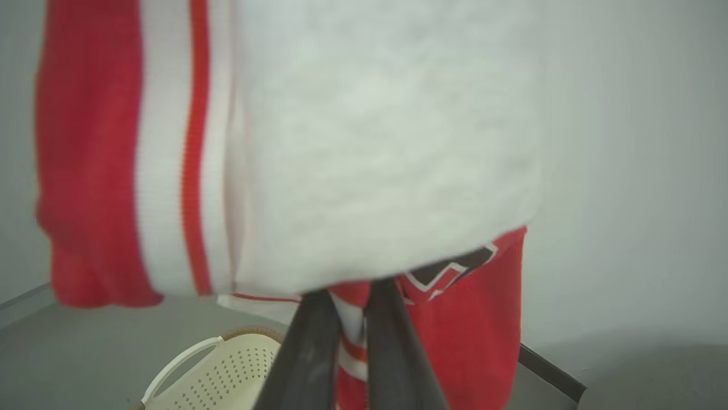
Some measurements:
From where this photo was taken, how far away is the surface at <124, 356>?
52.6 cm
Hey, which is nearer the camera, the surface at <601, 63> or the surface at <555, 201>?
the surface at <601, 63>
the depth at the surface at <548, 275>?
48.2 cm
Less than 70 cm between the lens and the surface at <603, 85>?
yes
